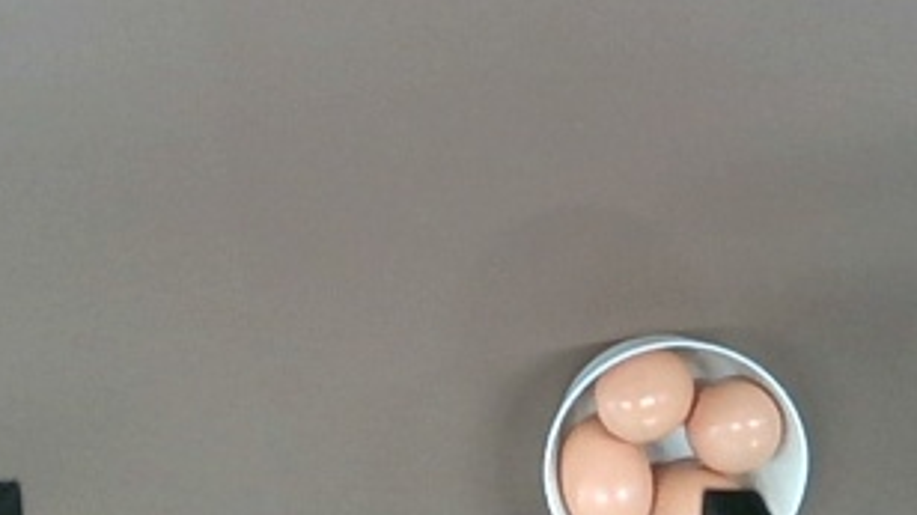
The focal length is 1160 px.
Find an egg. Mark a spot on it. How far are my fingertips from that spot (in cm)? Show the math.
Where the fingertips would meet: at (371, 513), depth: about 16.4 cm
Egg: at (602, 468), depth: about 51.3 cm
Ahead = object depth - fingertip depth = 51.3 - 16.4 = 34.9 cm
Right of the fingertips: about 8.0 cm
Down from the fingertips: about 10.7 cm
Total distance = sqrt(ahead^2 + right^2 + down^2) = sqrt(34.9^2 + 8.0^2 + 10.7^2) = 37.4 cm
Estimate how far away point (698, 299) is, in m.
0.551
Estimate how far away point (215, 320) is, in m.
0.550
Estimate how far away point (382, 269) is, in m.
0.548
